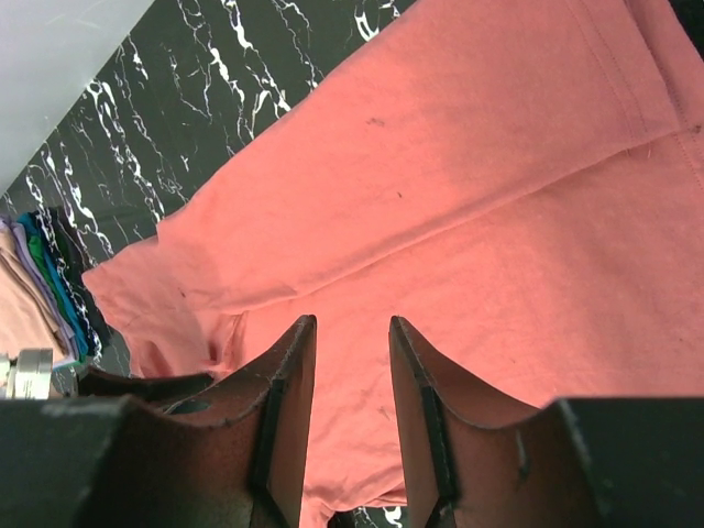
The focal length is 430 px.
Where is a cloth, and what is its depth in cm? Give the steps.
Location: (37, 250)
Edges: (22, 214), (85, 353)
Size in pixels = √((85 − 22)² + (353 − 214)²) = 153 px
Physical size ≈ 22.2 cm
Distance from the camera = focal length × physical size ÷ size in pixels = 430 × 22.2 ÷ 153 = 62.4 cm
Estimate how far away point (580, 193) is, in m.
0.245
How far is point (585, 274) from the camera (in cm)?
25.7
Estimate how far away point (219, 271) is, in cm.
42.2
